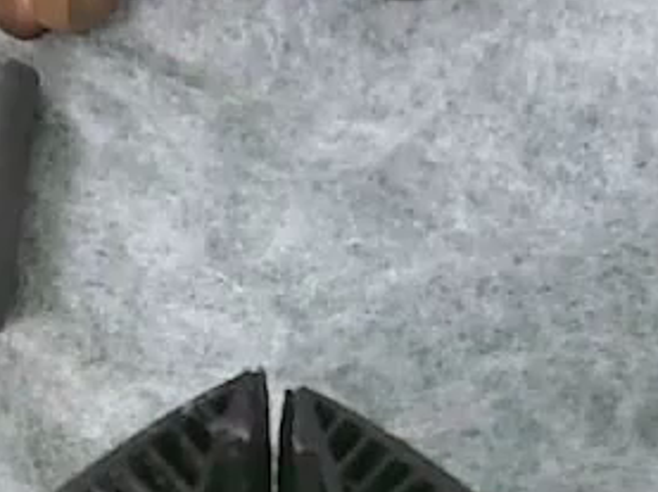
sensor-to-pixel [143, 476] distance (mm): 112
distance from camera to pixel [573, 314] (mm): 147
pixel [281, 153] range from camera (mm): 152
pixel [481, 257] distance to camera (mm): 148
